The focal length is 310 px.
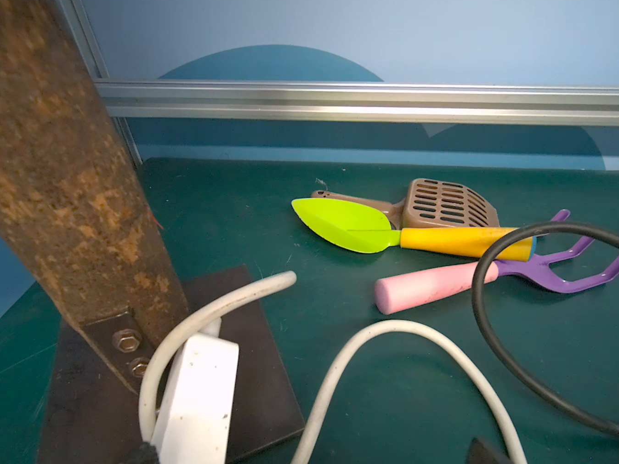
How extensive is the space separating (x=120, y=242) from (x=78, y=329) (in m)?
0.05

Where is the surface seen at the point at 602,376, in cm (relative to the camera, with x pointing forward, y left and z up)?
(18.4, -18.4, -8.5)

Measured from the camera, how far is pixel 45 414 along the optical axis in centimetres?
16.2

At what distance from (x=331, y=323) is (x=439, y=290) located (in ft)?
0.27

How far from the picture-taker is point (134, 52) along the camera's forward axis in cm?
36.2

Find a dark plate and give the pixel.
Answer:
(251, 377)

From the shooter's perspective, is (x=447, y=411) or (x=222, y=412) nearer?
(x=222, y=412)

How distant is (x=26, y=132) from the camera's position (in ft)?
0.30

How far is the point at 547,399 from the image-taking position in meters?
0.16

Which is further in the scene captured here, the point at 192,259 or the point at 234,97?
the point at 234,97

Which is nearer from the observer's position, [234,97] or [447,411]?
[447,411]

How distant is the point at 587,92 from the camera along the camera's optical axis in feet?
1.06

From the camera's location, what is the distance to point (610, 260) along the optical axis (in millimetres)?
262

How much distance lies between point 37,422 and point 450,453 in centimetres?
22.8

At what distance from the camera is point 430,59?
1.175ft

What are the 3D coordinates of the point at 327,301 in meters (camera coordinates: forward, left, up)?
(0.226, -0.014, -0.049)

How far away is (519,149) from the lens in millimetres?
388

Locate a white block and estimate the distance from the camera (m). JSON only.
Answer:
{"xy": [195, 391], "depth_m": 0.111}

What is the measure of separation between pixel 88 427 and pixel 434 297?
22.5 cm
